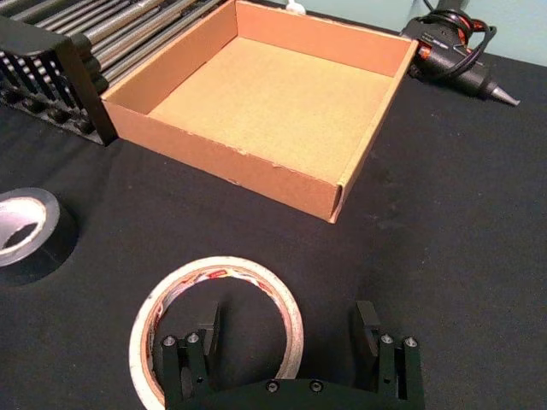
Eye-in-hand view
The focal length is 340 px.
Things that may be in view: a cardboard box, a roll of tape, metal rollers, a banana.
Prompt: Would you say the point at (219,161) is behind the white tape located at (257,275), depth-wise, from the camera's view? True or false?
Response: true

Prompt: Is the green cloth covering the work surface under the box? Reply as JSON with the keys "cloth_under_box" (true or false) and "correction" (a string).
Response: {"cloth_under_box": true, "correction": "The cloth under the box is black, not green."}

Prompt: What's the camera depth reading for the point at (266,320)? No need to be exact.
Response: approximately 19 cm

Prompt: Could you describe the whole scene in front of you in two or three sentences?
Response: An open, empty cardboard box sits on a dark cloth-covered surface, next to a set of metal rollers in a black frame. A black tool with a pointed metal tip and a coiled cord lies at the top right, and a roll of dark tape is at the left edge. At the bottom, a black gripper is positioned by a pale, thin roll of tape.

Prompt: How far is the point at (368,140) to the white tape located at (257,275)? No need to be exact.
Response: approximately 12 cm

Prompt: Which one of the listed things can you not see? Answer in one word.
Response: Banana

